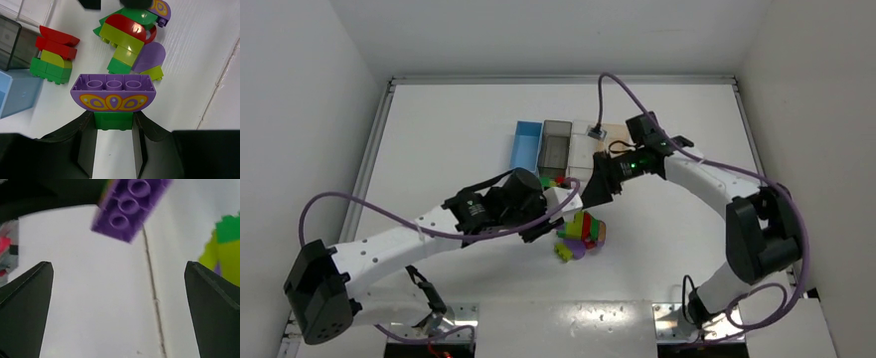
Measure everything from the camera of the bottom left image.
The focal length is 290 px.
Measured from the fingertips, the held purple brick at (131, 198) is 55 millimeters away.
